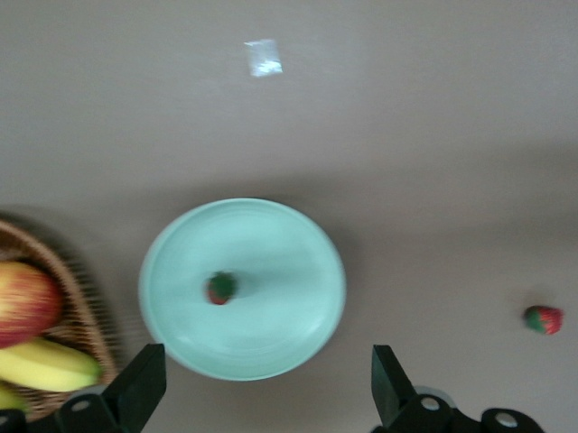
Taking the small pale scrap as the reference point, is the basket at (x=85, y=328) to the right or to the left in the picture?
Left.
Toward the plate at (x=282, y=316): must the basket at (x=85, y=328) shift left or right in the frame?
Right.
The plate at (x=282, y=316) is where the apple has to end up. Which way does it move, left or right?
Right.
